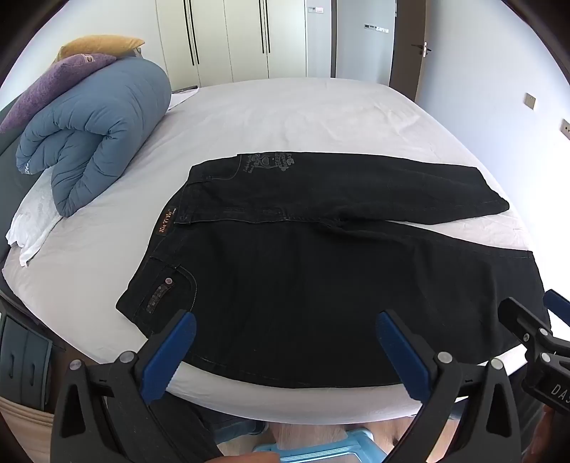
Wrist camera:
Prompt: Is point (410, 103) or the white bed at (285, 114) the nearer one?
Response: white bed at (285, 114)

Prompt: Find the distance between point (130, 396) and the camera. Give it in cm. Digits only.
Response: 4.4

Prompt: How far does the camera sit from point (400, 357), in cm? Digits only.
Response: 8.3

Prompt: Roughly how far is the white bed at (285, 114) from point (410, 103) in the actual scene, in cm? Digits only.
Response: 66.6

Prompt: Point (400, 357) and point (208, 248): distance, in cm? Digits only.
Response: 26.1

